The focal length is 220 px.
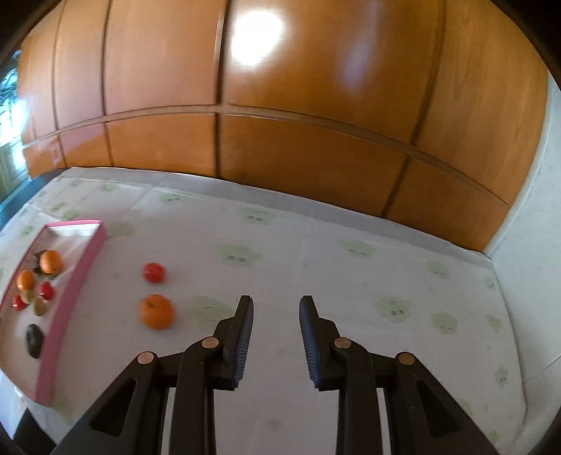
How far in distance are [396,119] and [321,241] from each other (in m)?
0.274

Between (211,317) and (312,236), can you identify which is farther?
(312,236)

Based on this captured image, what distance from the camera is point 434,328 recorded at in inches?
9.65

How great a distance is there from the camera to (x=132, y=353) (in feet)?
0.576

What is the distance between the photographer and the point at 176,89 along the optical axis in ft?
1.104

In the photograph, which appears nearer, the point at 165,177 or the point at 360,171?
the point at 360,171

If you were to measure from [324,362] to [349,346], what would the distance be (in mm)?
13

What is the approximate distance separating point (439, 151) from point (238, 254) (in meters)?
0.435

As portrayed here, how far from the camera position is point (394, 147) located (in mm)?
343

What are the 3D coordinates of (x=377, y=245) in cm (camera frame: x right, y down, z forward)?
(18.3, 0.2, 36.2)

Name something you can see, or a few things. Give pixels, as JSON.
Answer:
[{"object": "tray", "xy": [75, 277]}]

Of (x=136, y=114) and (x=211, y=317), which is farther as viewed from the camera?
(x=136, y=114)

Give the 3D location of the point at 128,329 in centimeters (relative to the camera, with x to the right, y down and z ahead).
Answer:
(-17.2, 10.0, 19.4)

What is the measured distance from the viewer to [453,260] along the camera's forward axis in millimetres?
369

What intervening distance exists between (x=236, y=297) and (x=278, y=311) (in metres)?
0.054

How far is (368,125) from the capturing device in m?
0.330

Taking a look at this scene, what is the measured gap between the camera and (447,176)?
34.1cm

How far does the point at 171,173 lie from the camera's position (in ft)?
1.498
